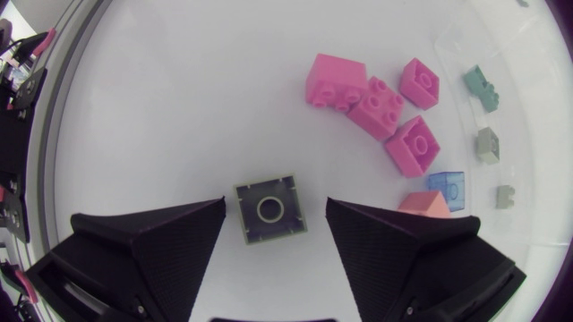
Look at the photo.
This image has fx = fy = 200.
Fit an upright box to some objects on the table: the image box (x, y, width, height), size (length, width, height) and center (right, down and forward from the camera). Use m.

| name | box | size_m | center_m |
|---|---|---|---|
| pink toy brick | [305, 54, 63, 58] | [0.033, 0.025, 0.030] | [0.029, -0.046, 0.121] |
| pink toy brick | [385, 115, 55, 63] | [0.040, 0.036, 0.023] | [0.091, -0.009, 0.128] |

